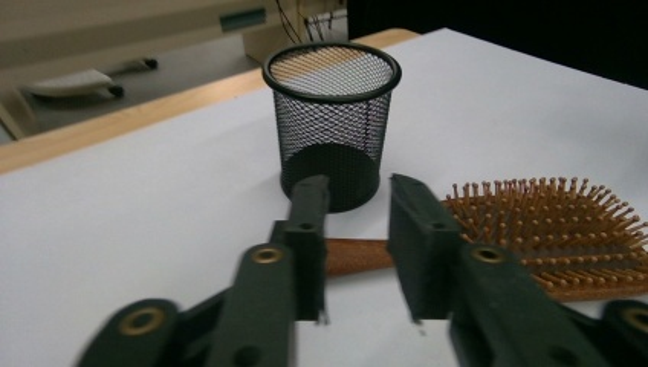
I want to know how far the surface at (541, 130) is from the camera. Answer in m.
0.332 metres
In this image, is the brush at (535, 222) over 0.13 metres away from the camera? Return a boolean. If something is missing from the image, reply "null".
True
